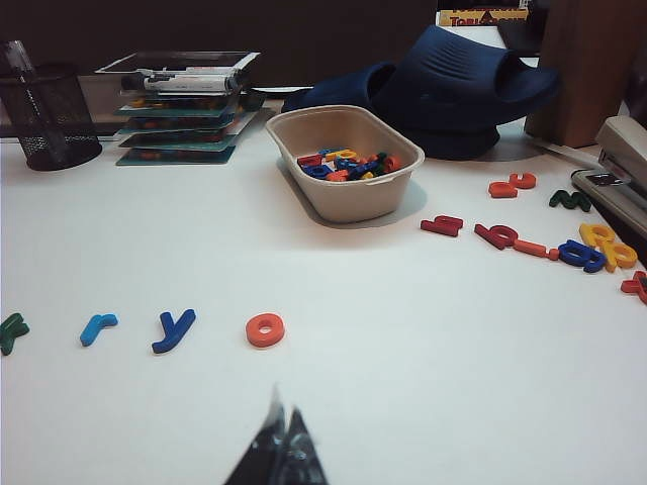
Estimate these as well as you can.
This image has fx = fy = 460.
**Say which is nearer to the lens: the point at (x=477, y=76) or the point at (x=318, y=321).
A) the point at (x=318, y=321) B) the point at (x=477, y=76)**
A) the point at (x=318, y=321)

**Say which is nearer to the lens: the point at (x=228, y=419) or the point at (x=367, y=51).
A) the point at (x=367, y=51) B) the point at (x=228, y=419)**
B) the point at (x=228, y=419)

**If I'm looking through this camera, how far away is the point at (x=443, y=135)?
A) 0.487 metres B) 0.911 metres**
A) 0.487 metres

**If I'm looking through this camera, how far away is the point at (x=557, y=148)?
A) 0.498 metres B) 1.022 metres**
A) 0.498 metres

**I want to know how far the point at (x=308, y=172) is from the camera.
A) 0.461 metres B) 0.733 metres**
A) 0.461 metres

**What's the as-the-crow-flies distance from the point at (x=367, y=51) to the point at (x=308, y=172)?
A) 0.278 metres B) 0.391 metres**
A) 0.278 metres

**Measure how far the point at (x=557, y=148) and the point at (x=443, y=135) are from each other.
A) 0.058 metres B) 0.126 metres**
B) 0.126 metres

